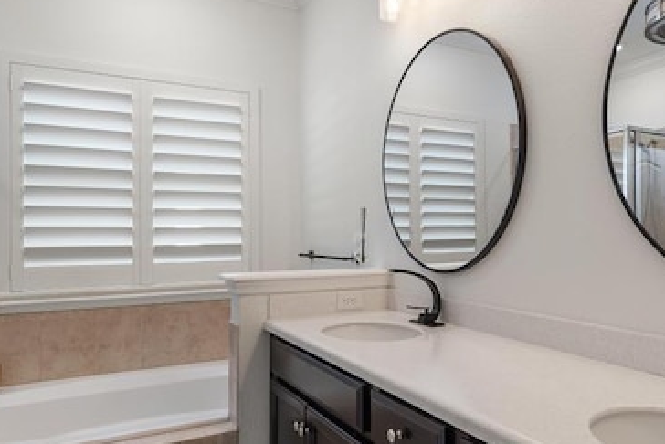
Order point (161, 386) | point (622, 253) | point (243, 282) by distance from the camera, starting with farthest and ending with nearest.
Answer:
1. point (161, 386)
2. point (243, 282)
3. point (622, 253)

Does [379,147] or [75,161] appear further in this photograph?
[75,161]

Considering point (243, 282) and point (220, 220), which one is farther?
point (220, 220)

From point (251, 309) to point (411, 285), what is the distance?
660mm

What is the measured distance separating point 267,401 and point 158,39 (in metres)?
2.15

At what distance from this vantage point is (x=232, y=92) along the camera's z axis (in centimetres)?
347

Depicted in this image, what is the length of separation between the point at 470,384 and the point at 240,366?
1.23 meters

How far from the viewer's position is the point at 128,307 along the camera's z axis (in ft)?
10.4

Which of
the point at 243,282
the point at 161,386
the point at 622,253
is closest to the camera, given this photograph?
the point at 622,253

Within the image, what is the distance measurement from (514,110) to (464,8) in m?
0.54

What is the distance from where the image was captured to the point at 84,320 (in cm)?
311

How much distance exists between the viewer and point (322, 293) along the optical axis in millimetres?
2374

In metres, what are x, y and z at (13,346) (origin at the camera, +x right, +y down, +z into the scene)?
(-1.53, 0.62, 3.01)

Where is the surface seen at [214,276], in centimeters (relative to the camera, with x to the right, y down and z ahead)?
(-66, 33, 336)

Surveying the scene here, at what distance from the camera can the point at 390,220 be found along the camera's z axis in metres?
2.50

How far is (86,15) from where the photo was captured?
321cm

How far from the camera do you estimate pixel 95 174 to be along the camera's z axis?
3126 mm

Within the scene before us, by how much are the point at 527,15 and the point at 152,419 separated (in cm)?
258

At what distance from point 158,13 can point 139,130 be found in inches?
26.7

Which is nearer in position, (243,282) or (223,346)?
(243,282)

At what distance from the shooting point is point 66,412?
2881 mm

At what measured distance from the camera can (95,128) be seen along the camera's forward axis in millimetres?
3154

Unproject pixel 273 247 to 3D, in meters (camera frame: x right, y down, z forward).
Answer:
(-0.35, 0.16, 3.53)
